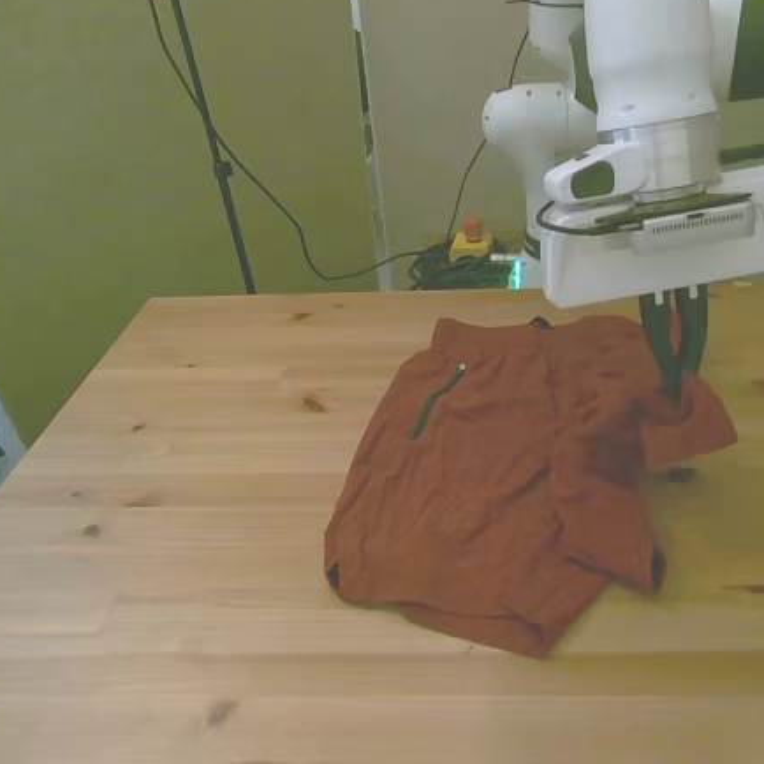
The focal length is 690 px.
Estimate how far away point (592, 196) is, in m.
0.49
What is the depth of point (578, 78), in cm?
54.1
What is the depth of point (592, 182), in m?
0.49
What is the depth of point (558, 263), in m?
0.52
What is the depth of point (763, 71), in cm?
53.3
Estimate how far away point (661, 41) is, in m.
0.46
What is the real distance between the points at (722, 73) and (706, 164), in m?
0.10
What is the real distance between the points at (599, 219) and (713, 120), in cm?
10.2
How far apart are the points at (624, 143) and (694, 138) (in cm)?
4.7
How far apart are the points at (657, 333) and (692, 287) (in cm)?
4.4
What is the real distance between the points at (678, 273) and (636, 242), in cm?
4.1
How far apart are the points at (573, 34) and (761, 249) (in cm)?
22.1
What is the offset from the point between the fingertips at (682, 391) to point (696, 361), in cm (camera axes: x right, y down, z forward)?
0.5, -2.5, -1.9
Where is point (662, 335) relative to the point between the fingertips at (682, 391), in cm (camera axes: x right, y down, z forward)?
-2.4, -4.6, -2.6
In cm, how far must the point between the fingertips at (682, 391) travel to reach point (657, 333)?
6.2
